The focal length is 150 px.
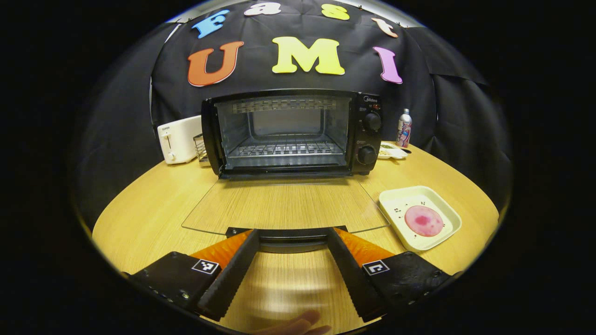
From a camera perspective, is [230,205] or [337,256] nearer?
[337,256]

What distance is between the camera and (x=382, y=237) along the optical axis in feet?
0.485

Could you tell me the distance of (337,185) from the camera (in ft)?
0.867

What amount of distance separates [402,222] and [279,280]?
183 millimetres

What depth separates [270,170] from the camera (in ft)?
0.877

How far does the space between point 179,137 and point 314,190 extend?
40.3 centimetres

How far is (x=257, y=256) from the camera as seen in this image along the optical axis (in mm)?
137

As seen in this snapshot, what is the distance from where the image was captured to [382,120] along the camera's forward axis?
0.212m

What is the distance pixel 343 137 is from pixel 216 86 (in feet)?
1.966

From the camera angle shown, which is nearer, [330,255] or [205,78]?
[330,255]

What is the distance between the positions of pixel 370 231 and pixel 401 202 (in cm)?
9.5

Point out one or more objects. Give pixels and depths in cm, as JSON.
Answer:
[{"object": "small bottle", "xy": [404, 128], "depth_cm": 43.6}, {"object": "compartment tray", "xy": [391, 150], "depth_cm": 39.3}, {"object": "white toaster", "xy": [179, 139], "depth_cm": 32.8}, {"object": "black electric oven", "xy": [368, 135], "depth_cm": 22.6}, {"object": "white square plate", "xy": [396, 207], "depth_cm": 19.3}]

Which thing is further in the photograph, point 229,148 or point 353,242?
point 229,148

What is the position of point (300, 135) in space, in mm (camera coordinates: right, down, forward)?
(12, -114, 408)

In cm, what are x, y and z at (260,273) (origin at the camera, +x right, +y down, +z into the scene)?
(-3.6, 12.1, 11.6)

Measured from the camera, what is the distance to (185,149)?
13.84 inches

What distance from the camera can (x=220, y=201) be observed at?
22.6 cm

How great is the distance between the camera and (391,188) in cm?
24.2
